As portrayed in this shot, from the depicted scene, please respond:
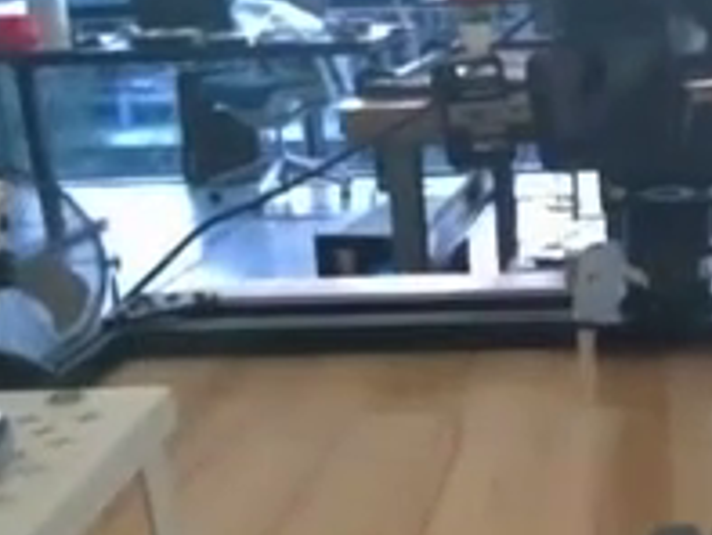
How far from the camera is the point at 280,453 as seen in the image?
64.6cm

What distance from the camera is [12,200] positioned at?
12.280ft

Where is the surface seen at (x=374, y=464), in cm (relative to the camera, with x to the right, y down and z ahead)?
(1.1, 10.3, 61.8)

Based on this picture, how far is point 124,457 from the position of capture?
313mm

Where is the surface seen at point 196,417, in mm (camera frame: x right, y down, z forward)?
(-89, 89, 717)

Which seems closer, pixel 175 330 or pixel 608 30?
pixel 608 30

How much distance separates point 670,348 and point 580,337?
0.06 metres

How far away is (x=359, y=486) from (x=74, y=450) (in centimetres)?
29.6

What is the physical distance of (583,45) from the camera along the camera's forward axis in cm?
56.7

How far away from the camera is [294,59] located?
370.0 centimetres

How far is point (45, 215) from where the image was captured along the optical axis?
3709 millimetres

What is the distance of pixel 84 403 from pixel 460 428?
336mm

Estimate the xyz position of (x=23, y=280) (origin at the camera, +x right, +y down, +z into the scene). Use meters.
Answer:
(-0.909, 0.047, 3.597)

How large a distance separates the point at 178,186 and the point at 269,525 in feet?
11.10

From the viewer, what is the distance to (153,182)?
391.1 centimetres

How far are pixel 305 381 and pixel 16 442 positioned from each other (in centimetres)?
43.9

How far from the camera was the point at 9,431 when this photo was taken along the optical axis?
11.84 inches

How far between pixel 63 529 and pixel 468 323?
1.732 ft

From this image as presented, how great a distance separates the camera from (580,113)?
567mm
